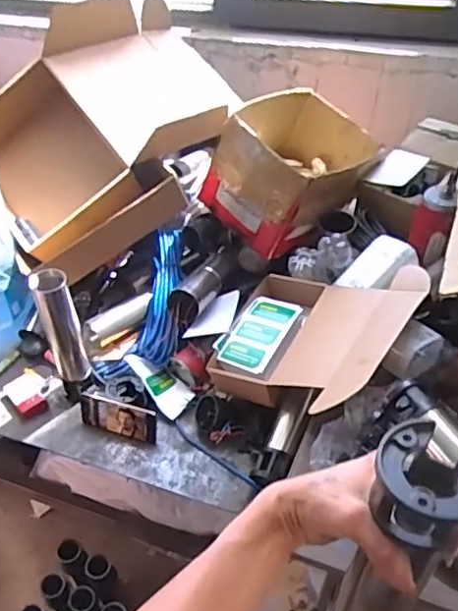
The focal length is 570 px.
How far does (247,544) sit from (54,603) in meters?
0.919

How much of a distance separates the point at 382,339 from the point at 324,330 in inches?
4.99

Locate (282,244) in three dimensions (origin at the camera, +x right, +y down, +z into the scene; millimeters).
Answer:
(109, -122, 1244)

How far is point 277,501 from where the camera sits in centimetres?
43.4

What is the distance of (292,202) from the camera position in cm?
117.4

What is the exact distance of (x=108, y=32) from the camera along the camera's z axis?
1448mm

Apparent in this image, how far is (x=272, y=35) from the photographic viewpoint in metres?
1.660

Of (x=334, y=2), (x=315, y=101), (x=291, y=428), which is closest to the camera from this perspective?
(x=291, y=428)

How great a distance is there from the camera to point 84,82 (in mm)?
1317

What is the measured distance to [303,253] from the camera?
45.71 inches

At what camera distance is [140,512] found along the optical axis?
137.7 centimetres

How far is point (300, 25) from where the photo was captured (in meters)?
1.659

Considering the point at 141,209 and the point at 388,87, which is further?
the point at 388,87

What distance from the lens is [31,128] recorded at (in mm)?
1504

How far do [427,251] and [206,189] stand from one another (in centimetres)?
48.2

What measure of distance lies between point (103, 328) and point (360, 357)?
0.562 m

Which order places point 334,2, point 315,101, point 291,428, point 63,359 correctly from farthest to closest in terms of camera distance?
point 334,2 → point 315,101 → point 63,359 → point 291,428

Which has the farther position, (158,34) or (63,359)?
(158,34)

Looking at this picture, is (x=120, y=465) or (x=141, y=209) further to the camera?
(x=141, y=209)

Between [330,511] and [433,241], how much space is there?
895mm

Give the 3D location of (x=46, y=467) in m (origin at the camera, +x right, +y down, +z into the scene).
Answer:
(-0.495, 0.437, 1.460)

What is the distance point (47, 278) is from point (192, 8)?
110.6 centimetres

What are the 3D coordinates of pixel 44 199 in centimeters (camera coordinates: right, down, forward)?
(-51.3, -28.6, 159.7)
